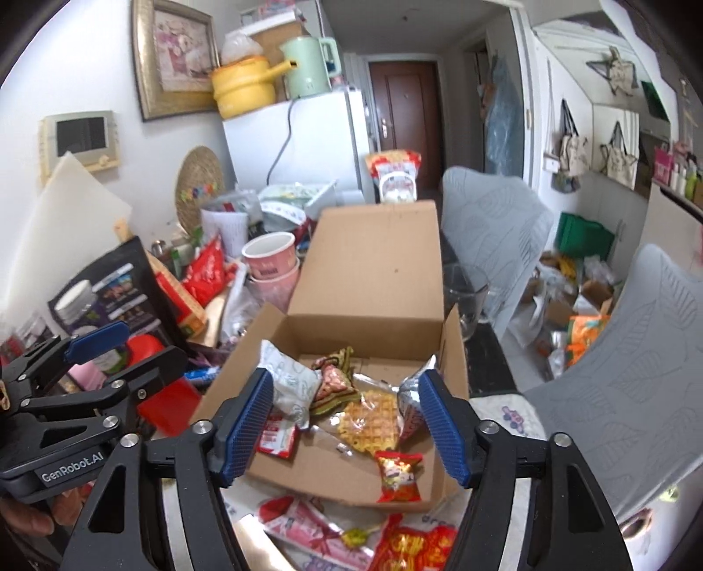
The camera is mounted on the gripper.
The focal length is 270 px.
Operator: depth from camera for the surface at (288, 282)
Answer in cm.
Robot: 42.0 centimeters
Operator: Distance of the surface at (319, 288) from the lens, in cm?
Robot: 41.7 centimeters
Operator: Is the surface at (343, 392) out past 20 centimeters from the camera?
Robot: Yes
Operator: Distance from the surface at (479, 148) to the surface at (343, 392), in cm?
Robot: 288.1 centimeters
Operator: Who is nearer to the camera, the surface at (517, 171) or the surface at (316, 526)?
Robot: The surface at (316, 526)
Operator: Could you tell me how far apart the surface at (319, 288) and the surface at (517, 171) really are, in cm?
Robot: 178.5 centimeters
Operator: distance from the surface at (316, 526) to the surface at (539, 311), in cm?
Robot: 148.9 centimeters
